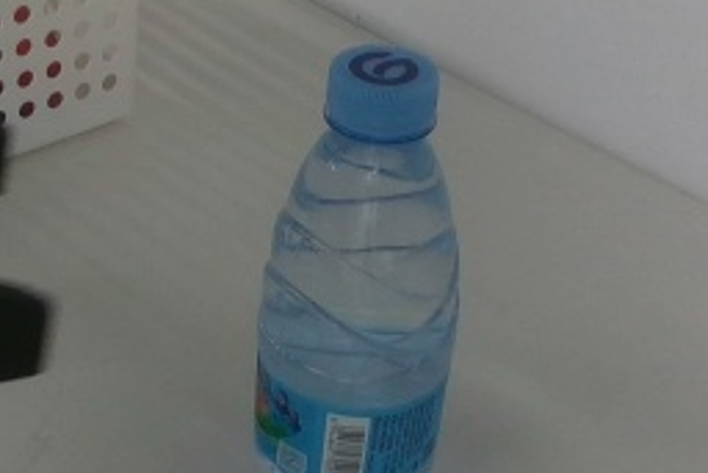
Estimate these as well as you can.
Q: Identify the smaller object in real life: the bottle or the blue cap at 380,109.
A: blue cap
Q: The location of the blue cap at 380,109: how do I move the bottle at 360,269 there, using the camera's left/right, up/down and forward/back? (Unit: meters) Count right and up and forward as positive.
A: [0.004, 0.042, -0.027]
